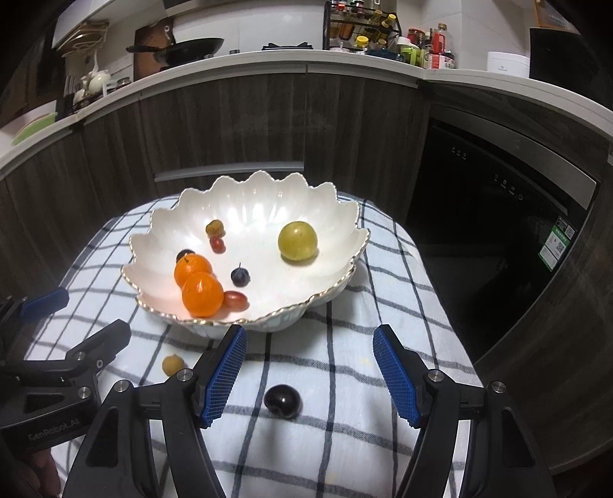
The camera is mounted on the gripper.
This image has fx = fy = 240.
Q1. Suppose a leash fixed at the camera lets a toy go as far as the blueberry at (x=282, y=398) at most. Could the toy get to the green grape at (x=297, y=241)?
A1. no

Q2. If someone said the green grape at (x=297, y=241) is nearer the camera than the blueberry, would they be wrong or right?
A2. wrong

